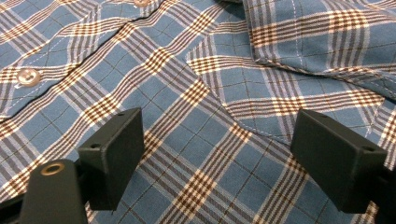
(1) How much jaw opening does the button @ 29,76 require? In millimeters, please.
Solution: 13 millimeters
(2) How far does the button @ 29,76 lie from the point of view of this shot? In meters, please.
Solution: 0.119 meters
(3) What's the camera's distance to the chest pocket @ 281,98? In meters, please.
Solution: 0.116 meters
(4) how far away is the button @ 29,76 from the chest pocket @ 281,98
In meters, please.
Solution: 0.148 meters
